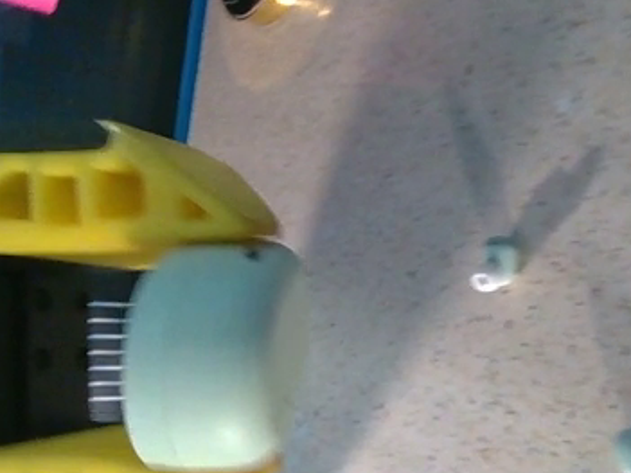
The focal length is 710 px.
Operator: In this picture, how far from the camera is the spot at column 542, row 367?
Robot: 28.7 centimetres
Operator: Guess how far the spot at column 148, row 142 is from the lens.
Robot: 14.2 centimetres
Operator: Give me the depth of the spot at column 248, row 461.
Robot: 12.5 centimetres
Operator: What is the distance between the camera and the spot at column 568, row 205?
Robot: 28.4 centimetres
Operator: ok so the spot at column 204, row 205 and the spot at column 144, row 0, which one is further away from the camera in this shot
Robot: The spot at column 144, row 0
